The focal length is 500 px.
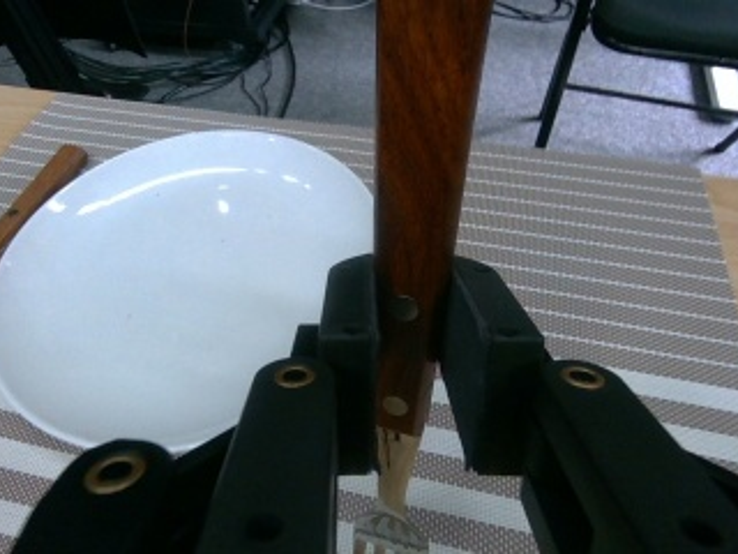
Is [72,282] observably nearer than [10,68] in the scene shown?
Yes

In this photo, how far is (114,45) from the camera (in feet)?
4.482

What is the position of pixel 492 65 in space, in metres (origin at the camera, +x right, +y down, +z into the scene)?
(0.364, -0.624, 1.484)

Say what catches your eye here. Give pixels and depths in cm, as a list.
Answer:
- round white plate (157, 278): 26.6 cm
- grey-and-white striped place mat (612, 231): 28.6 cm
- reddish-brown wooden handle (420, 162): 7.9 cm

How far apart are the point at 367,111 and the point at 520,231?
1.167 metres

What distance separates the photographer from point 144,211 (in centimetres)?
29.4

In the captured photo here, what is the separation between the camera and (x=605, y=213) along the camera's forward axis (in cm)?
29.4

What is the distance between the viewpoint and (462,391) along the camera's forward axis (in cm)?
8.6

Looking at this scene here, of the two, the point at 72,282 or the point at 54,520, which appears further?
the point at 72,282

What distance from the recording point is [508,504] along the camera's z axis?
0.660 feet

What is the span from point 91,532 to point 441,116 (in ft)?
0.223

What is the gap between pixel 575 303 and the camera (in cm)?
25.7

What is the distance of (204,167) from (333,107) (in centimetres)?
115.0

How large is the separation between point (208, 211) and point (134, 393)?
115 millimetres

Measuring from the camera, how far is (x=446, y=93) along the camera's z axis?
7.3cm

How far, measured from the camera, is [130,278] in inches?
10.48

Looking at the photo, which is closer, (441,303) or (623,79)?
(441,303)

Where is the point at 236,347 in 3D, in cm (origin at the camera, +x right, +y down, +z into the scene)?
(-6.4, 3.4, 24.2)
